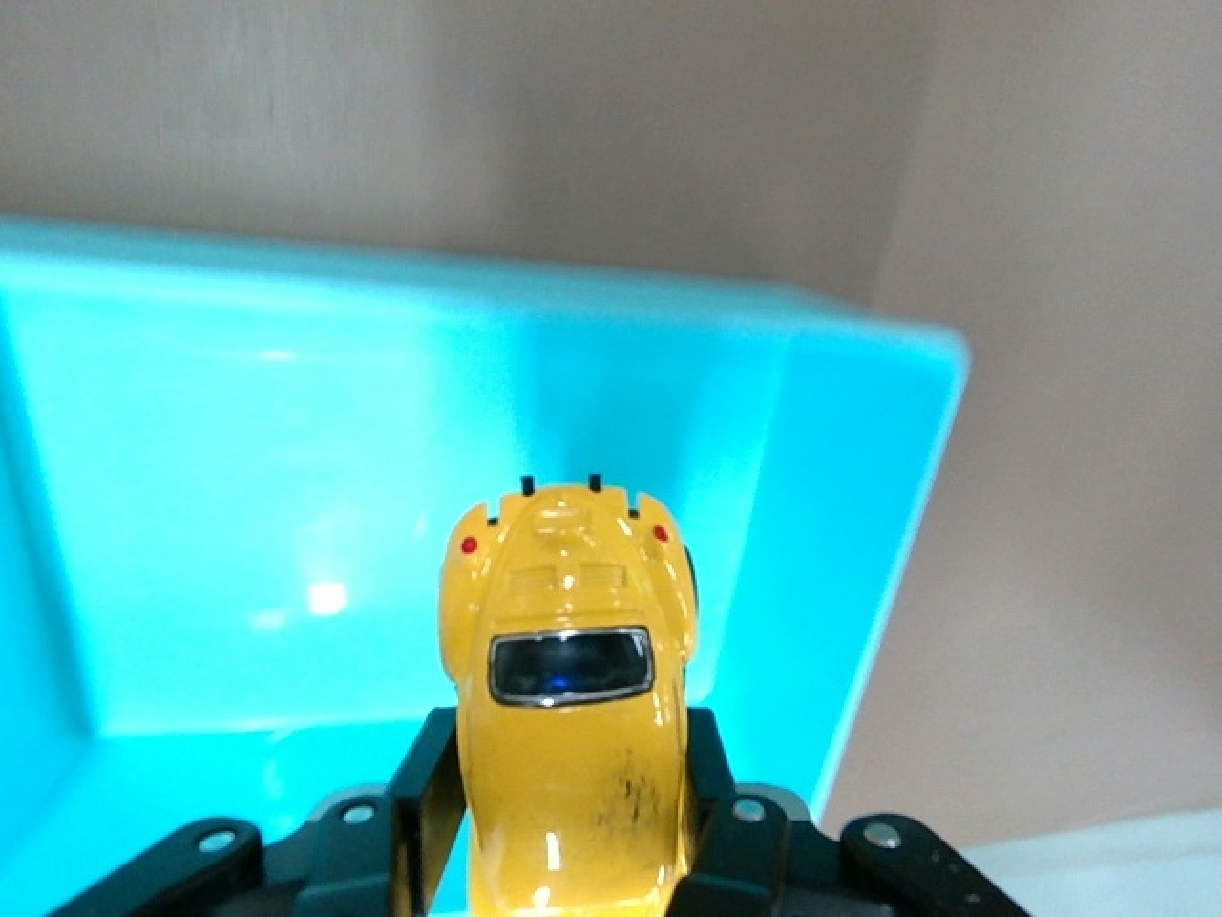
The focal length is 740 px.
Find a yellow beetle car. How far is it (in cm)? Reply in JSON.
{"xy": [566, 591], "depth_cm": 13.5}
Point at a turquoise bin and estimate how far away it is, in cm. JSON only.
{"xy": [256, 430], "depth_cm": 27.4}
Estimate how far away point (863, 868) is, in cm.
10.2
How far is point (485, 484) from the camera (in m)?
0.302
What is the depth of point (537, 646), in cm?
13.1
